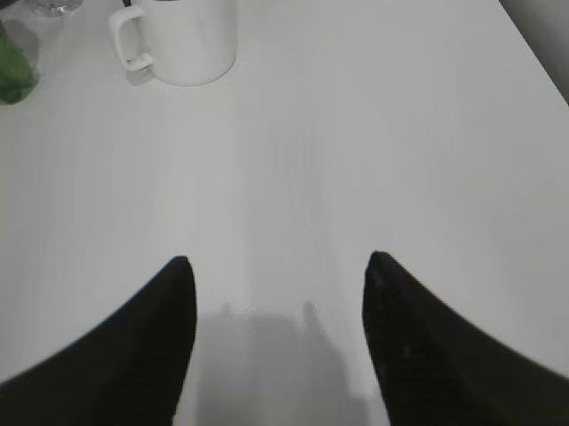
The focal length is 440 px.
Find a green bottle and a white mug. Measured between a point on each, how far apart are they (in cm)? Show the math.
Green bottle: pixel (19, 79), depth: about 38.2 cm
White mug: pixel (188, 35), depth: about 36.5 cm
Offset in the image plane: about 15.4 cm
Depth offset = 38.2 - 36.5 = 1.7 cm
Distance = sqrt(offset in the image plane^2 + depth offset^2) = sqrt(15.4^2 + 1.7^2) = 15.5 cm
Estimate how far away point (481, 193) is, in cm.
33.0
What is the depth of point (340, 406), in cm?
24.5
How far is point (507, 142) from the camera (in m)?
0.36
